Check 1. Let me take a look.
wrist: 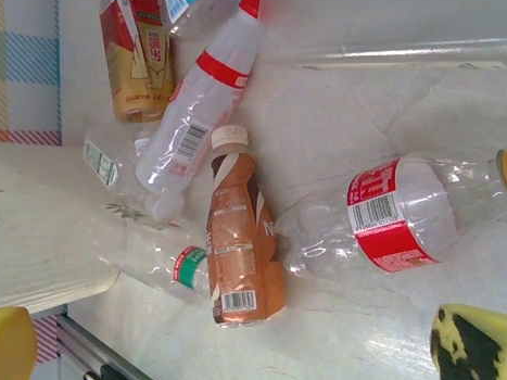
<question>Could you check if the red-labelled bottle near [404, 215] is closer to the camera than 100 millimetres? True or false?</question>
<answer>False.</answer>
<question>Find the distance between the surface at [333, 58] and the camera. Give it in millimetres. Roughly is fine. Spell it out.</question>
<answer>Two hundred fifty-four millimetres.</answer>
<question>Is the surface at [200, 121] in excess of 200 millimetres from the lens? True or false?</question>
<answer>True.</answer>
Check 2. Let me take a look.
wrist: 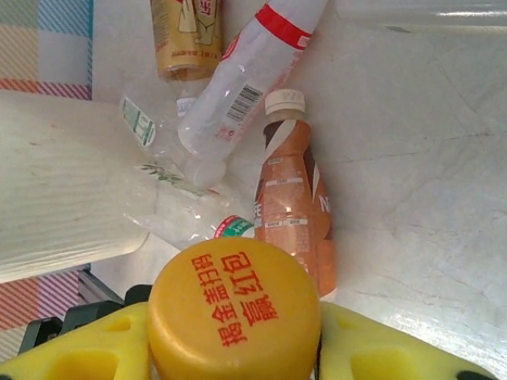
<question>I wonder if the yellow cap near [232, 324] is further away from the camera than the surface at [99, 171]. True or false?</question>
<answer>False.</answer>
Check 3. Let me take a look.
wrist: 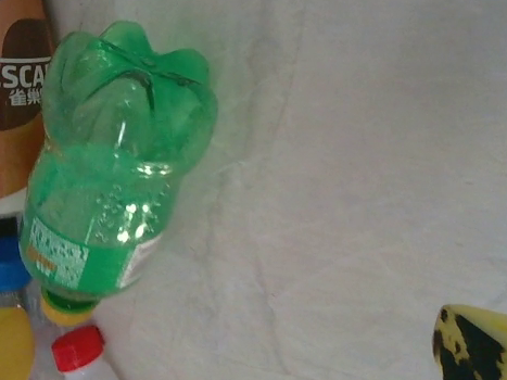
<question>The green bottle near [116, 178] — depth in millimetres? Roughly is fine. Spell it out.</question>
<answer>One hundred forty-eight millimetres.</answer>
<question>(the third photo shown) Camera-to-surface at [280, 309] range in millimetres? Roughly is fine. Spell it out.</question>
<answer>Two hundred two millimetres.</answer>
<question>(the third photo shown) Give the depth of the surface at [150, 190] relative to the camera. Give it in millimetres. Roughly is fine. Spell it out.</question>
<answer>One hundred fifty-four millimetres.</answer>
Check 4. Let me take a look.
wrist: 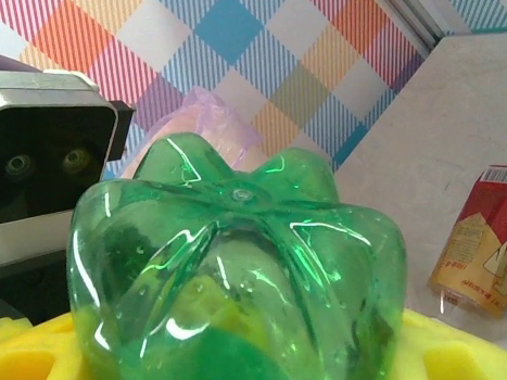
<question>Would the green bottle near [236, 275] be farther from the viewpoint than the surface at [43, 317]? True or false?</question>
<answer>False.</answer>
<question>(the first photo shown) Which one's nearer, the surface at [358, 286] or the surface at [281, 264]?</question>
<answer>The surface at [358, 286].</answer>
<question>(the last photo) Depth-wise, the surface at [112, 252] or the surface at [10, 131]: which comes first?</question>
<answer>The surface at [112, 252].</answer>
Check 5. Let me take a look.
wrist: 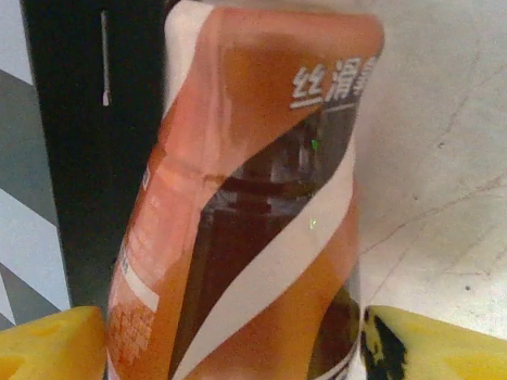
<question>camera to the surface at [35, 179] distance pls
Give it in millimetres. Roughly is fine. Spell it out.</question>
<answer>One hundred millimetres.</answer>
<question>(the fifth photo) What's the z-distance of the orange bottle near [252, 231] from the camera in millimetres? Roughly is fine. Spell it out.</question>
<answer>Sixty-nine millimetres.</answer>
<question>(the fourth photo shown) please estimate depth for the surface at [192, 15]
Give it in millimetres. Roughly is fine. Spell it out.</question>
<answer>Six hundred sixty-two millimetres.</answer>
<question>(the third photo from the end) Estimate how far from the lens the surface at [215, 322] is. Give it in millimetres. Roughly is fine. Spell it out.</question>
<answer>Two hundred twenty-eight millimetres.</answer>
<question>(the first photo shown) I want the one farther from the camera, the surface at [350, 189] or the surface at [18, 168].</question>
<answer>The surface at [18, 168].</answer>
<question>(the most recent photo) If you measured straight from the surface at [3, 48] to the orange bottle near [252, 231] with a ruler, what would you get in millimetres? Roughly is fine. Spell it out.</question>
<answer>Sixty-three millimetres.</answer>
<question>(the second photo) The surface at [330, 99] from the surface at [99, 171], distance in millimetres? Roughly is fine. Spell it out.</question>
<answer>Two hundred sixty-three millimetres.</answer>
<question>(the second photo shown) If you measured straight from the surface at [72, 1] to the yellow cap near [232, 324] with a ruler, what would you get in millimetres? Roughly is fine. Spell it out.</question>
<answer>Eight hundred millimetres.</answer>
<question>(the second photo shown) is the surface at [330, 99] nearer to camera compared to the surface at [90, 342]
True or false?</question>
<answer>False.</answer>
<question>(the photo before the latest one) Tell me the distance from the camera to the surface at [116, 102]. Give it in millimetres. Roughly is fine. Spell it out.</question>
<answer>One hundred forty-five millimetres.</answer>
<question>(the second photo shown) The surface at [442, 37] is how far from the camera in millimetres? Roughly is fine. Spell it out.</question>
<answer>Two hundred sixty-nine millimetres.</answer>
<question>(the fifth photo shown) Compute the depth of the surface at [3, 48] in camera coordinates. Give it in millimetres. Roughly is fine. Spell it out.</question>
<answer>Eighty-two millimetres.</answer>
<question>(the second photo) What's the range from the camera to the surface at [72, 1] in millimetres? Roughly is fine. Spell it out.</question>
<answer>Seven hundred fifteen millimetres.</answer>
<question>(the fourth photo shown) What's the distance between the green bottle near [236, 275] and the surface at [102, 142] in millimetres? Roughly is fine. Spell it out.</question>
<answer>One hundred two millimetres.</answer>
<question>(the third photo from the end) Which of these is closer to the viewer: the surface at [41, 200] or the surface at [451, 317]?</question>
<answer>The surface at [451, 317].</answer>
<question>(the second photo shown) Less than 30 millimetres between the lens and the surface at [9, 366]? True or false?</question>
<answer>False.</answer>
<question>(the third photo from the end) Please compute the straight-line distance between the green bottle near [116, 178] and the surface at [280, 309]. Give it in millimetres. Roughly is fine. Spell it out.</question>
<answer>One hundred millimetres.</answer>
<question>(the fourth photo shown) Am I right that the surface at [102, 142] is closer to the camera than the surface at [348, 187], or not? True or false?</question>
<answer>True.</answer>
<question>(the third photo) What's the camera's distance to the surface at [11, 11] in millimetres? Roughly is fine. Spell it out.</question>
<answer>One hundred sixty-eight millimetres.</answer>
